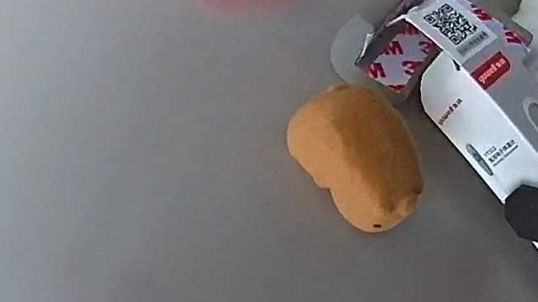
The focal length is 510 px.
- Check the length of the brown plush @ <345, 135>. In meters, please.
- 0.044 meters
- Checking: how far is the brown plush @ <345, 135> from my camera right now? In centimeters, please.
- 13.9 centimeters
